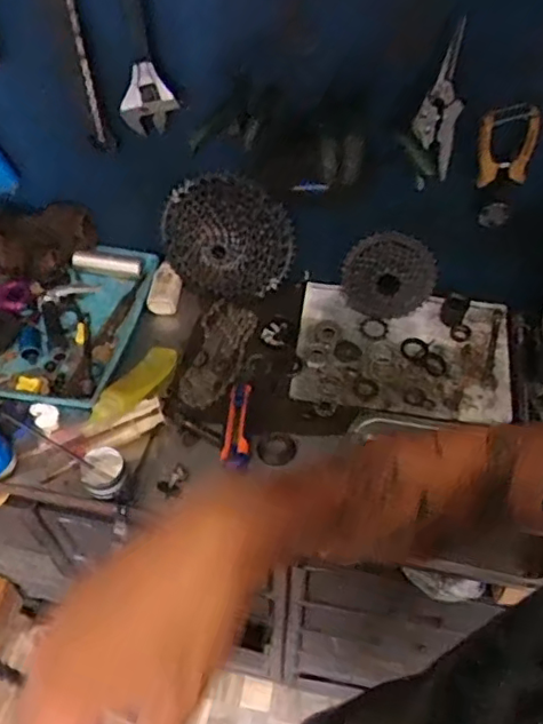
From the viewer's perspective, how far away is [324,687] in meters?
1.420

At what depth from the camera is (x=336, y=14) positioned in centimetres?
65.9

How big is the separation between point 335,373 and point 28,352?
443 millimetres

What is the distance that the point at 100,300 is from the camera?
99.2 cm

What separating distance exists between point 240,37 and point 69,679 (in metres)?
0.632

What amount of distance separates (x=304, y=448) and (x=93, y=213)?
475 millimetres

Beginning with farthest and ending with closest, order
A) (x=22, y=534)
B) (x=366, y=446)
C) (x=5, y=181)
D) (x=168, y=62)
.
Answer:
(x=22, y=534), (x=5, y=181), (x=366, y=446), (x=168, y=62)

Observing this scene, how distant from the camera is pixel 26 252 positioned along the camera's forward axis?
100.5 centimetres

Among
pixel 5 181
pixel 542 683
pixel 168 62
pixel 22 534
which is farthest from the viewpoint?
pixel 22 534

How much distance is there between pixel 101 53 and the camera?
0.778 meters

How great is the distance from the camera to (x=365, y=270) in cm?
91.5

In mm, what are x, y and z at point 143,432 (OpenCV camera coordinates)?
(-170, 94, 852)

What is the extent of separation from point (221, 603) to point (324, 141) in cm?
62.5

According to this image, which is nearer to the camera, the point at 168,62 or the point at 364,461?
the point at 168,62

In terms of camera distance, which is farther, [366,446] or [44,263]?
[44,263]

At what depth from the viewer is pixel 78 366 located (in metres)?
0.923

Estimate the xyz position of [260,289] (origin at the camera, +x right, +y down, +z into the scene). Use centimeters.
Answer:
(-1.8, -10.6, 97.1)

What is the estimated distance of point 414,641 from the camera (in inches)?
40.85

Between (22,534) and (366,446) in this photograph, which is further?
(22,534)

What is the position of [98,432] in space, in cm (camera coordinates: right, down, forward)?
(-23.1, 9.5, 85.9)

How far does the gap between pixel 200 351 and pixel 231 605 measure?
66.7 centimetres

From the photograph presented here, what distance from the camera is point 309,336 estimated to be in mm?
950

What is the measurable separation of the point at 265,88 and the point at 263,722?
1322mm
